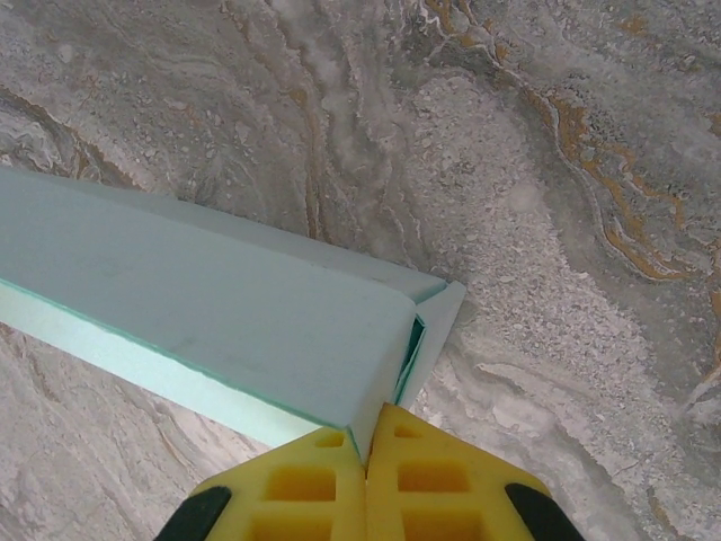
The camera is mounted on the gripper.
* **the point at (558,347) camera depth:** 18.2 cm
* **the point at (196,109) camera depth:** 22.6 cm
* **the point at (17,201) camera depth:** 12.6 cm
